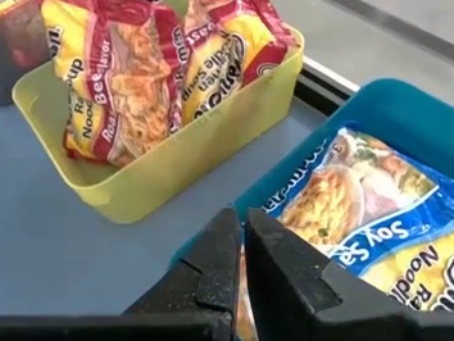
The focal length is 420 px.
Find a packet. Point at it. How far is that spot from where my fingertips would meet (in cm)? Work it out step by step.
Where the fingertips would meet: at (251, 230), depth ≈ 10.9 cm
Packet: at (118, 50), depth ≈ 26.2 cm
Ahead = object depth - fingertip depth = 26.2 - 10.9 = 15.3 cm
Right of the fingertips ≈ -6.8 cm
Down from the fingertips ≈ -8.7 cm
Total distance = √(ahead² + right² + down²) = √(15.3² + (-6.8)² + (-8.7)²) = 18.9 cm
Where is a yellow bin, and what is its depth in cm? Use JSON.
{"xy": [125, 192], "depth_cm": 26.1}
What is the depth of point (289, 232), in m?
0.089
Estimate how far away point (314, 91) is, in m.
0.325
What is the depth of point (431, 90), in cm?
138.8
